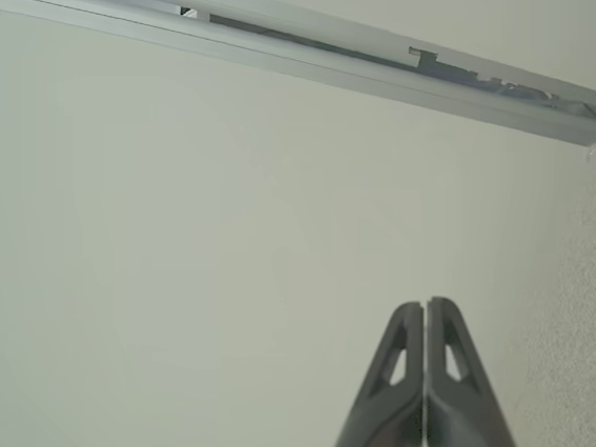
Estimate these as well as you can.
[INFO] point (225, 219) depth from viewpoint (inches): 31.2
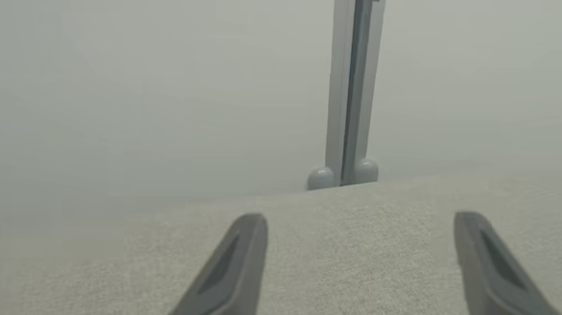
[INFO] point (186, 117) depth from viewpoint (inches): 23.6
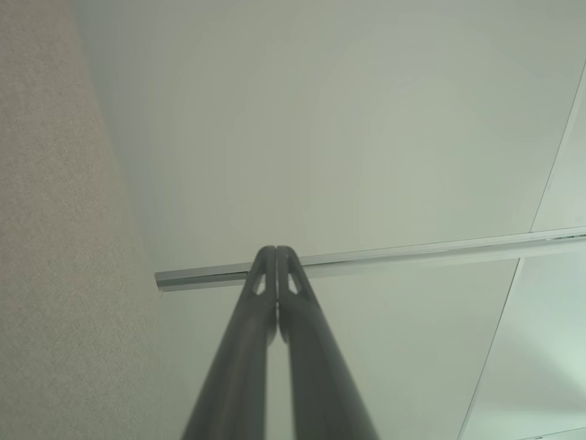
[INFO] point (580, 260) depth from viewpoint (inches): 34.3
